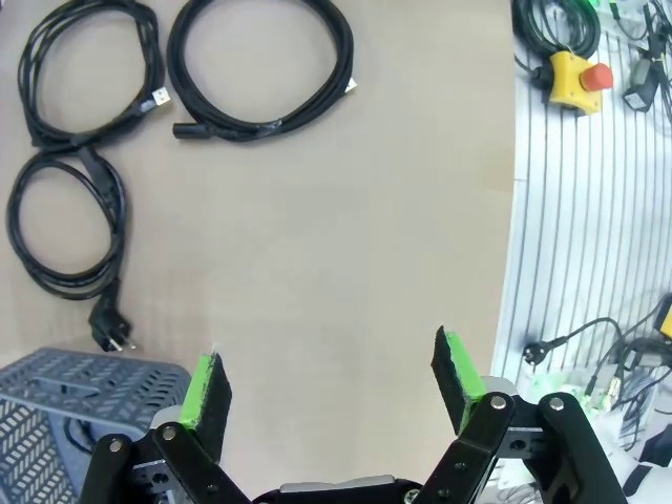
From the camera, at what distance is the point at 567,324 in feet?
1.721

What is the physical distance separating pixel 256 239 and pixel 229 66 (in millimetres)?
157

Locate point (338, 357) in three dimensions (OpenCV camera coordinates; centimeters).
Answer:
(0.2, 9.3, 34.8)

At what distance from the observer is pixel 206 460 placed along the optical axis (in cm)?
8.0

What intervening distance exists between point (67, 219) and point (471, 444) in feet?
1.245

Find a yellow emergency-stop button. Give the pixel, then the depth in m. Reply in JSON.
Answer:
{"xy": [578, 83], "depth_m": 0.413}

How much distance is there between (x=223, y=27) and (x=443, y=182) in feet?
0.810

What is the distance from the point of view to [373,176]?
12.77 inches

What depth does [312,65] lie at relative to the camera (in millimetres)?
305

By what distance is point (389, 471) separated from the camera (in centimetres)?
37.5

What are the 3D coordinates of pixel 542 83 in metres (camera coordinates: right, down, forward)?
(0.294, -0.249, 0.451)

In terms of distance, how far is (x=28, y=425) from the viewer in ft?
0.958

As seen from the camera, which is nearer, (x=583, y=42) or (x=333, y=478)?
(x=333, y=478)

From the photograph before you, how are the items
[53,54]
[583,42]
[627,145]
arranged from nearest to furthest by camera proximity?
[53,54] → [583,42] → [627,145]

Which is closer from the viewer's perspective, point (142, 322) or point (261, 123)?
point (261, 123)

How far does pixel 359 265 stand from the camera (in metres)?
0.336

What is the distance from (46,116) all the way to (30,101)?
0.025 meters

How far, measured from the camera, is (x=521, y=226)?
49.3 centimetres
